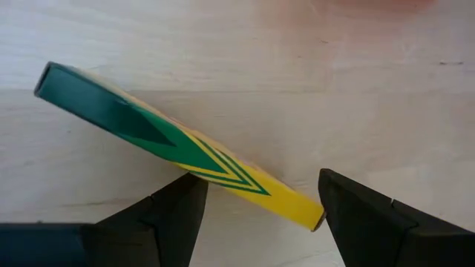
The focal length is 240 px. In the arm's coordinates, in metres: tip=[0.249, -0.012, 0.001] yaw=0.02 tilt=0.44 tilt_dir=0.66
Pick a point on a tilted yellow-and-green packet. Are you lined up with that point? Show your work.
Tilted yellow-and-green packet: pixel (178, 144)
Going straight down, the gripper lands at: (261, 177)
Offset right in the image ≈ -0.039 m
Offset up in the image ≈ 0.020 m
Image right, in the arm's axes = (cos(yaw), sin(yaw)) = (cos(0.02), sin(0.02)) = (1.000, 0.020)
Image up, in the arm's axes = (-sin(yaw), cos(yaw)) = (-0.020, 1.000)
Move = offset right · image right + offset up · image up = -0.039 · (1.000, 0.020) + 0.020 · (-0.020, 1.000) = (-0.039, 0.019) m
Target = tip + move = (0.249, -0.012) + (-0.039, 0.019) = (0.210, 0.007) m
Distance to move = √((-0.039)² + 0.019²) = 0.043 m
Lined up (within 0.02 m)? 0.043 ≥ 0.02, so no
